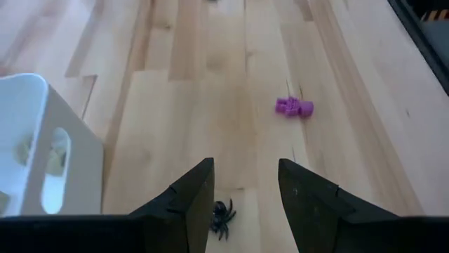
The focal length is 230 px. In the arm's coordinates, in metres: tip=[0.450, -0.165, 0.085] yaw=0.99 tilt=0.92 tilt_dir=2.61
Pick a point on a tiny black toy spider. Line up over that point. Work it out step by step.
Tiny black toy spider: pixel (223, 214)
Spot straight below the gripper: (246, 209)
Offset right in the picture ≈ -0.018 m
Offset up in the picture ≈ -0.004 m
Picture right, in the arm's axes = (cos(yaw), sin(yaw)) = (cos(0.99), sin(0.99)) = (0.549, 0.836)
Picture up, in the arm's axes = (-sin(yaw), cos(yaw)) = (-0.836, 0.549)
Move = offset right × picture right + offset up × picture up = -0.018 × (0.549, 0.836) + (-0.004) × (-0.836, 0.549) = (-0.007, -0.017) m
New position = tip + move = (0.450, -0.165) + (-0.007, -0.017) = (0.443, -0.182) m
Distance to move = √((-0.007)² + (-0.017)²) = 0.018 m
Lined up before moving (within 0.02 m)? 0.018 < 0.02, so yes
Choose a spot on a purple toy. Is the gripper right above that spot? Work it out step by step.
Purple toy: pixel (293, 107)
Spot straight below the gripper: (246, 209)
Offset right in the picture ≈ 0.047 m
Offset up in the picture ≈ 0.085 m
Picture right, in the arm's axes = (cos(yaw), sin(yaw)) = (cos(0.99), sin(0.99)) = (0.549, 0.836)
Picture up, in the arm's axes = (-sin(yaw), cos(yaw)) = (-0.836, 0.549)
Move = offset right × picture right + offset up × picture up = 0.047 × (0.549, 0.836) + 0.085 × (-0.836, 0.549) = (-0.045, 0.086) m
New position = tip + move = (0.450, -0.165) + (-0.045, 0.086) = (0.405, -0.079) m
Distance to move = √((-0.045)² + 0.086²) = 0.097 m
Lined up (within 0.02 m)? 0.097 ≥ 0.02, so no
